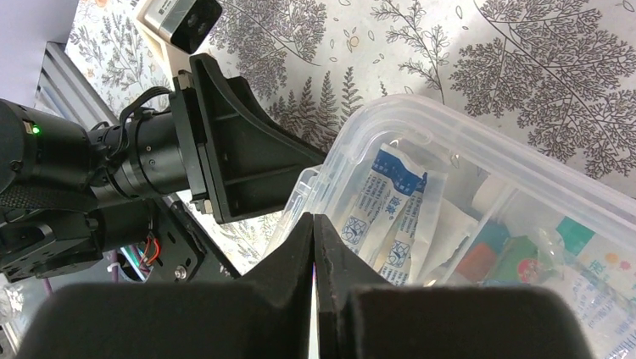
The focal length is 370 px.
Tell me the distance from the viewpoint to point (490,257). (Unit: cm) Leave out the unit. 23.2
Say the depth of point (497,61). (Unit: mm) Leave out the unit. 231
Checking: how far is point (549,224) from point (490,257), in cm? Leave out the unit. 4.0
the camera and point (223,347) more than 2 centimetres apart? Yes.
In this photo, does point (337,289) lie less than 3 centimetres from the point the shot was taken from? No.
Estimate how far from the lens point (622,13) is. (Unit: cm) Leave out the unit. 19.8
